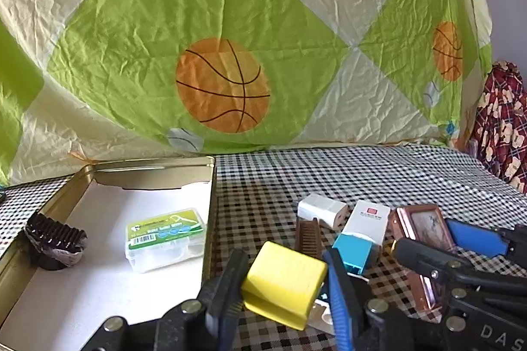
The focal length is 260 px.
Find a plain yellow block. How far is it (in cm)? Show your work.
Location: (281, 286)
Edges: (248, 271), (315, 298)
Size in the image = sqrt((315 - 248)^2 + (298 - 271)^2) = 72 px
Actual size ≈ 2.8 cm
Distance from the camera = focal length * actual size / size in the image = 260 * 2.8 / 72 = 10.1 cm
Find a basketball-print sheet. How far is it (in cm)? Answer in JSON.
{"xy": [118, 26], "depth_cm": 27.9}
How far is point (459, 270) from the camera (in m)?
0.10
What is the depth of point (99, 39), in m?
0.27
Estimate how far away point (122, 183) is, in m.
0.32
